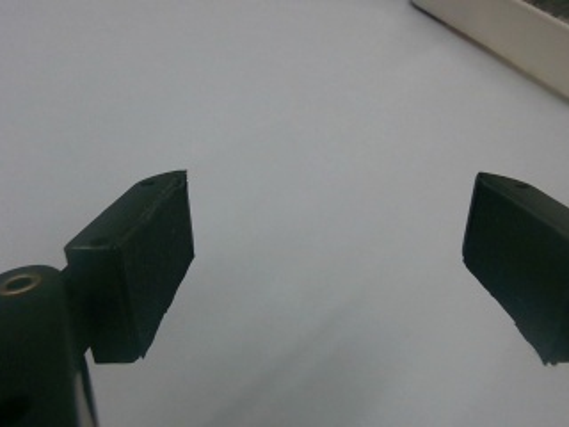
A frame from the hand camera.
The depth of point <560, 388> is 170 mm.
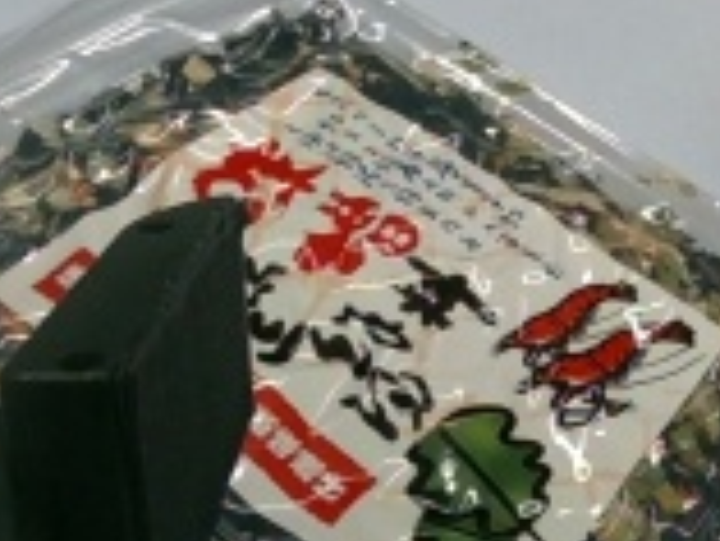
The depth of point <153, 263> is 96 mm.
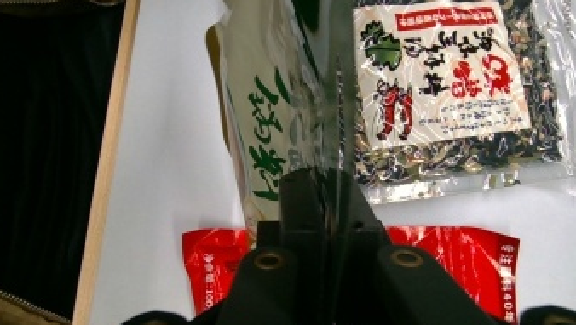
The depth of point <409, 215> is 255 mm.
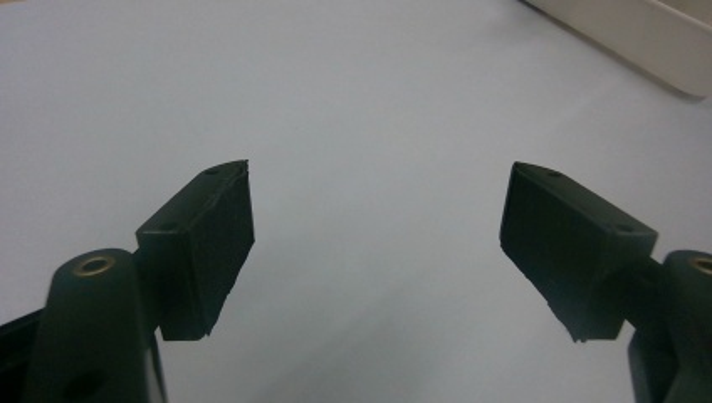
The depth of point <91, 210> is 175 mm.
